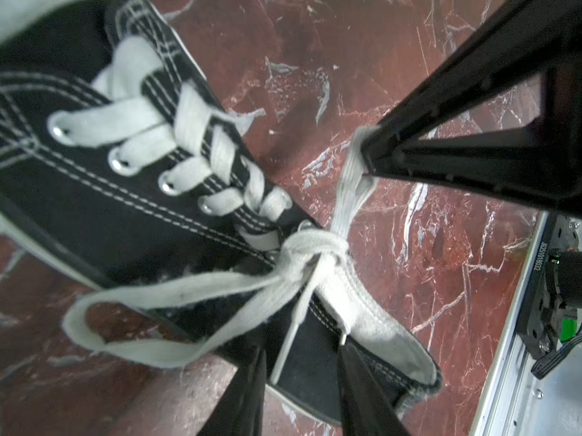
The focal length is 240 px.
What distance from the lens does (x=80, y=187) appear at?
0.282ft

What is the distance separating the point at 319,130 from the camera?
167 millimetres

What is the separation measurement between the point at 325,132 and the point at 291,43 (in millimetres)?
59

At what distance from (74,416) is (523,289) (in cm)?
39.9

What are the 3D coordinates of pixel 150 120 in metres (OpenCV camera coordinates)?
(-0.047, -0.031, 0.083)

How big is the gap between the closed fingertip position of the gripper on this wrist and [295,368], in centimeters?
2.4

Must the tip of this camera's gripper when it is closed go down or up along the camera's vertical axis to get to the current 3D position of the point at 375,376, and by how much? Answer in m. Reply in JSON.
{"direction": "down", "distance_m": 0.019}

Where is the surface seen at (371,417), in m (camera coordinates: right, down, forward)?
(0.020, 0.047, 0.061)

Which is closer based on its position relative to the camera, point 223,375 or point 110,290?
point 110,290

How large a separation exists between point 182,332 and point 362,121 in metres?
0.174

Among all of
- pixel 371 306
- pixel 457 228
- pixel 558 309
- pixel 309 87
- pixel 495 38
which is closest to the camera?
pixel 495 38

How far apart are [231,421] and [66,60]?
0.360 feet

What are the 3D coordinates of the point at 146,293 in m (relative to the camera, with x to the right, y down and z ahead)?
(-0.048, 0.024, 0.084)

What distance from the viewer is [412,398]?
0.106 meters

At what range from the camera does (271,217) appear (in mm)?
90

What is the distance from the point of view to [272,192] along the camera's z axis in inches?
3.59

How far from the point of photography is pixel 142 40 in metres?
0.082

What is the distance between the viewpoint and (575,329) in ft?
0.948

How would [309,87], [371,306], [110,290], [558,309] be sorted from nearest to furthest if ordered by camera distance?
[110,290] → [371,306] → [309,87] → [558,309]

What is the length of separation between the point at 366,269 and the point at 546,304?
273 mm

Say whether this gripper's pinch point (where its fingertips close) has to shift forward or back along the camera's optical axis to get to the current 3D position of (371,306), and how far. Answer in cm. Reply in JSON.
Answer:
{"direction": "forward", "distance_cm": 2.5}

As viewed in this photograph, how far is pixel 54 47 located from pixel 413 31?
0.264 meters

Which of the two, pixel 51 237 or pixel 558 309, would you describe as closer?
pixel 51 237

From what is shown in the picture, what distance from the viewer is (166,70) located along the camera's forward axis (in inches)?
3.46

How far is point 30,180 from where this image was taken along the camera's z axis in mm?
81

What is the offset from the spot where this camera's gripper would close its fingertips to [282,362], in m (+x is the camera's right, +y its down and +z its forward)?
(-0.007, 0.010, 0.014)

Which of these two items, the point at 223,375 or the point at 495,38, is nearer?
the point at 495,38
